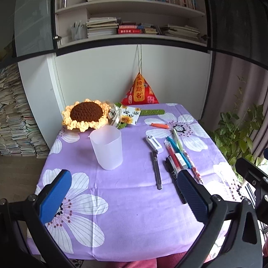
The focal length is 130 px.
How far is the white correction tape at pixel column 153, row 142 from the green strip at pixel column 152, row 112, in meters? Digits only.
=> 0.186
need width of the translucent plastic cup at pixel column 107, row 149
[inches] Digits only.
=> 2.8
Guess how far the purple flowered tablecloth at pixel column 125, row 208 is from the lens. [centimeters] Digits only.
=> 24.3
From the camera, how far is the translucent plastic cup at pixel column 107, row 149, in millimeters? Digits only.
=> 282
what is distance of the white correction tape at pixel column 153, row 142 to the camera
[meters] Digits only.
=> 0.388
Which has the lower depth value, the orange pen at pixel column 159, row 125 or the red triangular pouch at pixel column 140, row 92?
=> orange pen
